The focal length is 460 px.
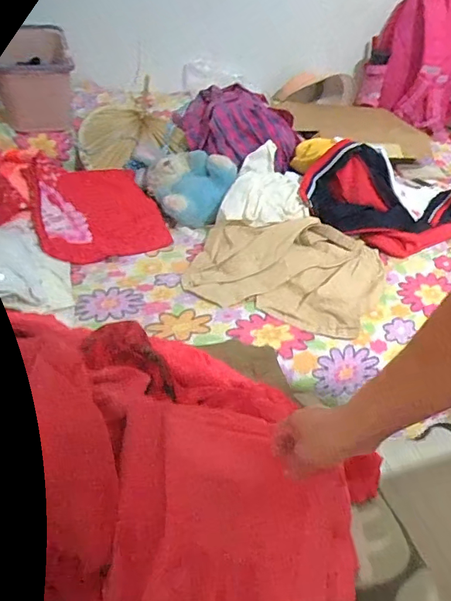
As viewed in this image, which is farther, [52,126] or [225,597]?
[52,126]

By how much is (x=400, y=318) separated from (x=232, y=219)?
16.01 inches

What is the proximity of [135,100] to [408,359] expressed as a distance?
1206 millimetres

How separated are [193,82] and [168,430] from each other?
52.78 inches

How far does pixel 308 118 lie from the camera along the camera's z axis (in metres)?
1.504

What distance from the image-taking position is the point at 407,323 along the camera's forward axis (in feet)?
2.834

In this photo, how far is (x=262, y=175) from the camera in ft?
3.531

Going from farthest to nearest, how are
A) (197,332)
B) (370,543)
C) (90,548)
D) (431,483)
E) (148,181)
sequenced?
(431,483), (148,181), (197,332), (370,543), (90,548)

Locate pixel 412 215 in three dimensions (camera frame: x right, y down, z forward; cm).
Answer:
(45.5, -20.7, 111.2)

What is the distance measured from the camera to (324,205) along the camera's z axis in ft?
3.437

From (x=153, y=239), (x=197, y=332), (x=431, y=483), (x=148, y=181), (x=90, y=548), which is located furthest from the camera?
(x=431, y=483)

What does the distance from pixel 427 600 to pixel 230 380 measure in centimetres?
34.9

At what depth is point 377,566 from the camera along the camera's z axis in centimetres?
52.8

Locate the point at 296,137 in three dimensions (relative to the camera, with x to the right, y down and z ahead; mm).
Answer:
(188, -429, 1206)

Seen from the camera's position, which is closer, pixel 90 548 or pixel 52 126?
pixel 90 548

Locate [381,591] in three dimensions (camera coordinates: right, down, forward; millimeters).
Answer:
(178, 333, 522)

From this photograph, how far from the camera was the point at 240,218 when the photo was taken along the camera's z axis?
39.37 inches

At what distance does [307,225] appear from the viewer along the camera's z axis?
3.239ft

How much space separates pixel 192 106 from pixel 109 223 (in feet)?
1.625

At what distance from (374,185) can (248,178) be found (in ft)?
0.993

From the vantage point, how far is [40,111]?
114.1 centimetres

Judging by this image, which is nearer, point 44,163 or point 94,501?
point 94,501

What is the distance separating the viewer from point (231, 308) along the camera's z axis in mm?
864
